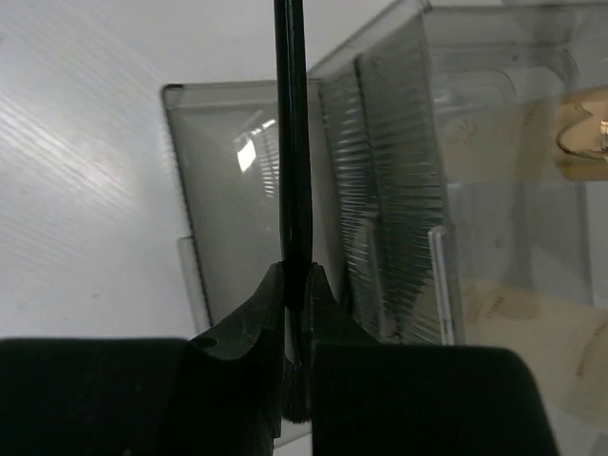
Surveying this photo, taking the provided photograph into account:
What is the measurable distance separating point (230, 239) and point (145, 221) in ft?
0.197

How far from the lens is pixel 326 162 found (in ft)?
0.948

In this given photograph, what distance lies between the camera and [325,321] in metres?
0.088

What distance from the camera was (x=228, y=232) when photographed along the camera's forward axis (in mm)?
279

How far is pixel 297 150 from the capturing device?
0.128 m

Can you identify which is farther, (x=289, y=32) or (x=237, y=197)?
(x=237, y=197)

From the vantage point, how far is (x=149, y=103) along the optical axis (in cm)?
25.2

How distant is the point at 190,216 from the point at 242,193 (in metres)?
0.041

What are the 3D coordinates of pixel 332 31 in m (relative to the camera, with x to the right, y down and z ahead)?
(0.016, -0.155, 0.298)

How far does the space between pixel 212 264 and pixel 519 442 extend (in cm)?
26.4

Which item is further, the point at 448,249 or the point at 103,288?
the point at 103,288

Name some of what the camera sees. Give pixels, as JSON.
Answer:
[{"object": "box", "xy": [584, 132]}, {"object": "pulled-out clear drawer", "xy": [228, 190]}]

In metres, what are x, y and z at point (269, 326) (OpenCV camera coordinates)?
(-0.010, 0.023, 0.085)

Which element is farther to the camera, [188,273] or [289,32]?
[188,273]

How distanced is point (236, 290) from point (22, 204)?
0.148m

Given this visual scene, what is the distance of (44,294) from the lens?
23.7 centimetres

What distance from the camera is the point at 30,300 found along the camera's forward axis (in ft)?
0.769

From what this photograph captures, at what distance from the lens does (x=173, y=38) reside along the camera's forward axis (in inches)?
10.00
